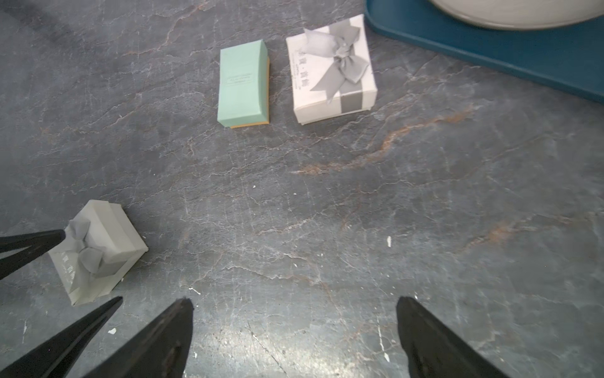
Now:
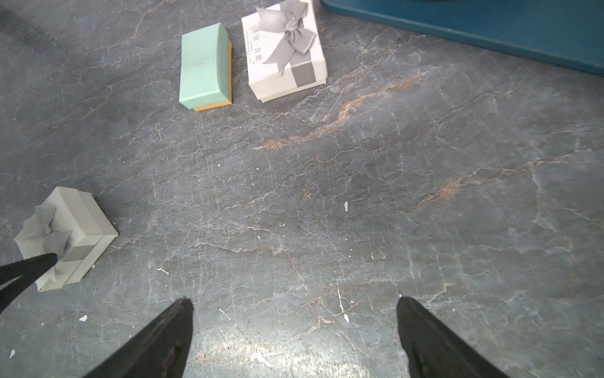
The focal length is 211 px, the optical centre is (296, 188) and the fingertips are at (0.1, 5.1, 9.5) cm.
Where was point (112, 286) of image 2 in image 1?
[142, 301]
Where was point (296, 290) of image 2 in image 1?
[334, 324]
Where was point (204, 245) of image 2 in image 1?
[238, 268]
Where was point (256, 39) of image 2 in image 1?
[303, 63]
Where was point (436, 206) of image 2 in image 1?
[486, 250]
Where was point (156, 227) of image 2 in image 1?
[187, 245]
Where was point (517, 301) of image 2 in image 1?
[570, 357]
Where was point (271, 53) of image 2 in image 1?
[319, 79]
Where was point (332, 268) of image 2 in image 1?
[373, 305]
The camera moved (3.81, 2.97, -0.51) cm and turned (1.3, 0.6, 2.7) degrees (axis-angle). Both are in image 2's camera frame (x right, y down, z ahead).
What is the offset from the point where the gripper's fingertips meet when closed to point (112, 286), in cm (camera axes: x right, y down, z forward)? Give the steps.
In image 1: (142, 301)
Lens distortion: small
Without the rotation = (142, 301) rotated by (-1.3, -0.6, -2.7) degrees = (142, 316)
Shift in x = 142 - 112 = 30 px
Pixels from centre = 142 - 296 = -154 px
Depth = (focal length × move right - pixels from centre × move ahead) / shift = (211 × 3.81 - (-154) × (-0.51)) / 30 = (803.91 - 78.54) / 30 = 725.37 / 30 = 24.2 cm
Right of the camera ≈ -21.1 cm
Down from the camera ≈ 10.5 cm
From the fingertips = (right, down, depth) - fingertips = (-21.1, 10.5, 24.2) - (0.1, 5.1, 9.5) = (-21.2, 5.4, 14.7) cm
Between the fingers? no
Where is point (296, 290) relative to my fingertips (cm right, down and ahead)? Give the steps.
In image 1: (334, 324)
Lens distortion: small
Without the rotation = (334, 324) rotated by (-1.3, -0.6, -2.7) degrees = (339, 329)
Shift in x = 339 - 296 = 43 px
Pixels from centre = 339 - 296 = 43 px
Depth = (focal length × move right - pixels from centre × move ahead) / shift = (211 × 3.81 - 43 × (-0.51)) / 43 = (803.91 - (-21.93)) / 43 = 825.84 / 43 = 19.2 cm
Right of the camera ≈ 0.0 cm
Down from the camera ≈ 8.7 cm
From the fingertips = (right, down, depth) - fingertips = (0.0, 8.7, 19.2) - (0.1, 5.1, 9.5) = (-0.1, 3.6, 9.7) cm
Between the fingers? no
